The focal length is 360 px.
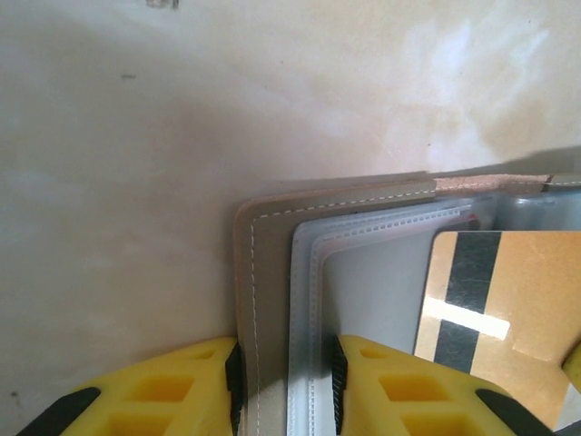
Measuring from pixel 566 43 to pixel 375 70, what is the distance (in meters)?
0.070

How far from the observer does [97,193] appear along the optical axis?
6.6cm

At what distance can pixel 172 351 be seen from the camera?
0.083 meters

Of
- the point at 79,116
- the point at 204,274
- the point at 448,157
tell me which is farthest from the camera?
the point at 448,157

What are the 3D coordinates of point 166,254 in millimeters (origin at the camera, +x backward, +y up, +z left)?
(-75, -7, 25)

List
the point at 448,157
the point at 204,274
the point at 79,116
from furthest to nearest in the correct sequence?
1. the point at 448,157
2. the point at 204,274
3. the point at 79,116

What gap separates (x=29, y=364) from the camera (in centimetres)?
7.1

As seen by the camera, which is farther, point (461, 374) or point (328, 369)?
point (328, 369)

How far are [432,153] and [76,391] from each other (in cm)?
9.8

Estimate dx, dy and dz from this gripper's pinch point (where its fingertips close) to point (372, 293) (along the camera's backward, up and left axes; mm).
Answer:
(-1, 15, -23)

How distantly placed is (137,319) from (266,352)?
3.1cm

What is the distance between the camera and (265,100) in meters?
0.073

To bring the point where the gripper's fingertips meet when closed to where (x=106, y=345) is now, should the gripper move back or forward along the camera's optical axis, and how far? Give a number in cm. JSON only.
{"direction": "back", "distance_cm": 1.8}

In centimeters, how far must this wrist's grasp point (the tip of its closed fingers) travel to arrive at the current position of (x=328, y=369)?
1.3

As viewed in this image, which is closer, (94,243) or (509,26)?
(94,243)

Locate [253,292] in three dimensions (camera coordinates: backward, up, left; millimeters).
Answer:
(-82, -16, 7)

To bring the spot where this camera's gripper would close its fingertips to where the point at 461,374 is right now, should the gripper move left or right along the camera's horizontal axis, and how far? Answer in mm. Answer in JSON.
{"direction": "right", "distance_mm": 33}

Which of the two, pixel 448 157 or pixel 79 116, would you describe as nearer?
pixel 79 116

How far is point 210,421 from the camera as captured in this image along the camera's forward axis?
0.060m

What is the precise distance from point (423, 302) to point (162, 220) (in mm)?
78

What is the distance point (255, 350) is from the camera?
0.086 m

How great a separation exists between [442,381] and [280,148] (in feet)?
0.184

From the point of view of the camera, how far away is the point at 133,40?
2.36 inches

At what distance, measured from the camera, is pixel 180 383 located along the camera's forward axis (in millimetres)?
70

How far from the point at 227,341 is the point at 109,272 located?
0.031 metres

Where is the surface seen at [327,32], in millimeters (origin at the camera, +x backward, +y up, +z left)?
(-74, 39, -9)

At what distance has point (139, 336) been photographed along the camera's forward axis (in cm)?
7.9
